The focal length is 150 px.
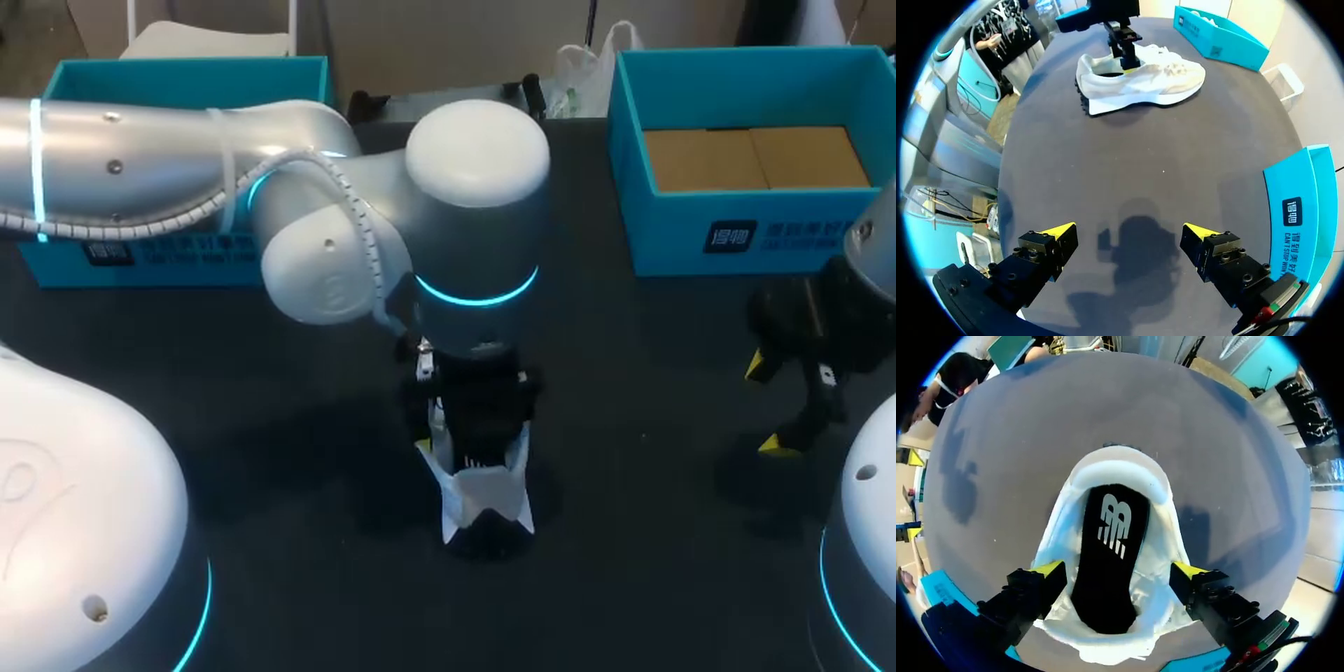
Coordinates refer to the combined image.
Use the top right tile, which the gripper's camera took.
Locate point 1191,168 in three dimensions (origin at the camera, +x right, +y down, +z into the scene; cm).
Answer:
(11.0, -0.8, 24.9)

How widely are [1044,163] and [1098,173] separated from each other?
12.7 cm

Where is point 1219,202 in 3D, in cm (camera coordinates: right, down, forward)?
(16.1, 5.5, 22.9)

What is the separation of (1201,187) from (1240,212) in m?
0.103

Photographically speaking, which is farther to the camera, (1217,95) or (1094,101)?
(1217,95)

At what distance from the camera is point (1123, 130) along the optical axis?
0.278 meters

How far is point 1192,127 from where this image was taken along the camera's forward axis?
10.66 inches

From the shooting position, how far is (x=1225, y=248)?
6.8 cm

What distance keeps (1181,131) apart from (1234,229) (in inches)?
8.64

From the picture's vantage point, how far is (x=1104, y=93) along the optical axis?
0.771 ft

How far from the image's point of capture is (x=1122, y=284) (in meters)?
0.202

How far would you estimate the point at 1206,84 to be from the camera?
0.304 metres

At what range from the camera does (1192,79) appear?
24.4 cm

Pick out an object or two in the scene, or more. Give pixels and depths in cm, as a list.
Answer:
- shoe (1137, 78): 21.5 cm

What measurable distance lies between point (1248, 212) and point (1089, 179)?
0.319 metres

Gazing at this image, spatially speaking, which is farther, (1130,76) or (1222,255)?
(1130,76)

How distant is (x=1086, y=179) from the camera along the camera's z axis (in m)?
0.257

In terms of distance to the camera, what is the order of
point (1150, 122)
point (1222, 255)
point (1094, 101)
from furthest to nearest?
point (1150, 122) → point (1094, 101) → point (1222, 255)
